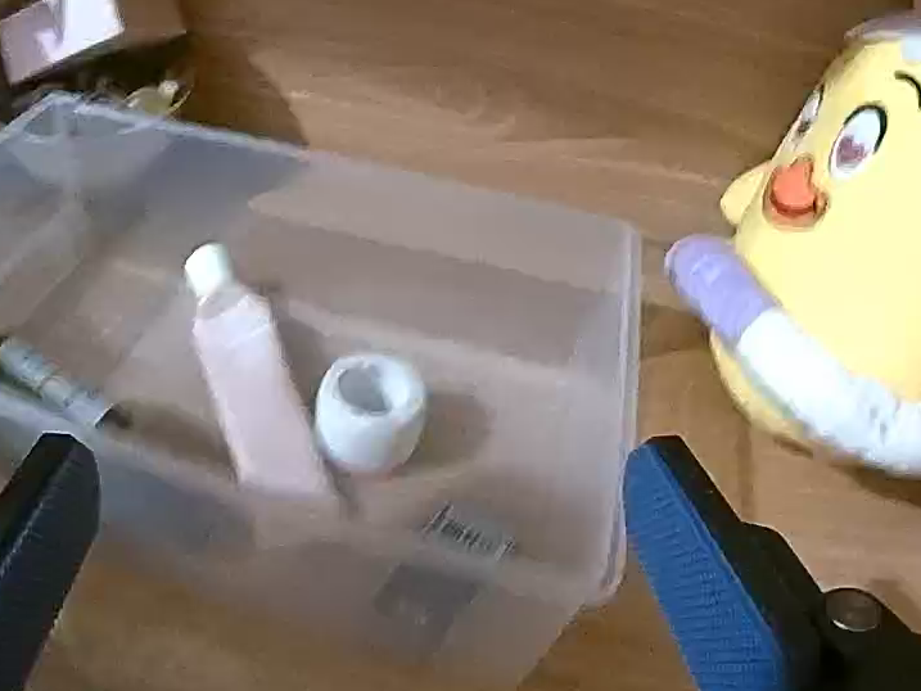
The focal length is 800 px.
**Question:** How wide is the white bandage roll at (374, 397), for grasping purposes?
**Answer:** 38 mm

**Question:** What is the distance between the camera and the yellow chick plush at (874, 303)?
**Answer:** 225 mm

